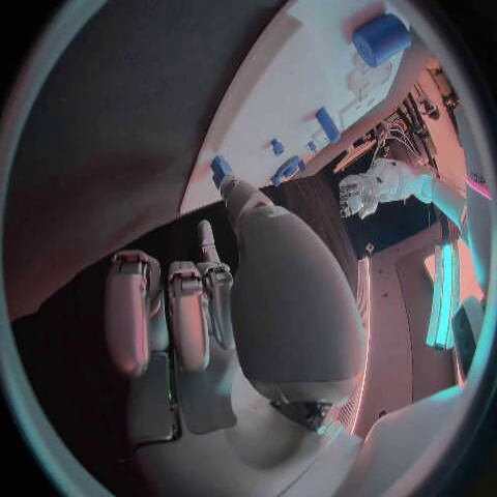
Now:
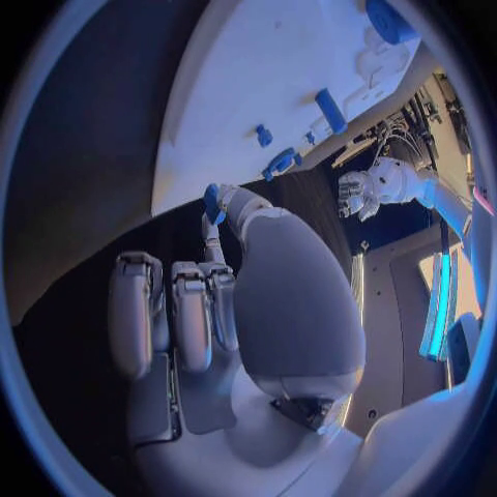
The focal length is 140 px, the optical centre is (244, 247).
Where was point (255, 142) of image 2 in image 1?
[269, 152]
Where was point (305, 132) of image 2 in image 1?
[307, 141]
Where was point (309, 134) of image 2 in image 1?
[310, 143]
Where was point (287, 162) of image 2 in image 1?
[292, 168]
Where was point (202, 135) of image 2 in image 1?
[235, 146]
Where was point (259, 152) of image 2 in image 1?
[271, 160]
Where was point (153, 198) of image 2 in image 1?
[184, 199]
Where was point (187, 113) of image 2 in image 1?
[229, 130]
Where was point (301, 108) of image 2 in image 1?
[304, 123]
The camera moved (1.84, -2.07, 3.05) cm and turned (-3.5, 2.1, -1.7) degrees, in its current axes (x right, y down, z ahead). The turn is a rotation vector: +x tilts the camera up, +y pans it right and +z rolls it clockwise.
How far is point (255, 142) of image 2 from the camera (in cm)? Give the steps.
In image 1: (269, 152)
Lens distortion: too large to triangulate
Depth by eye ≈ 13.3 cm
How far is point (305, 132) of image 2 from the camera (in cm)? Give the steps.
In image 1: (307, 141)
Lens distortion: too large to triangulate
Depth by eye ≈ 20.1 cm
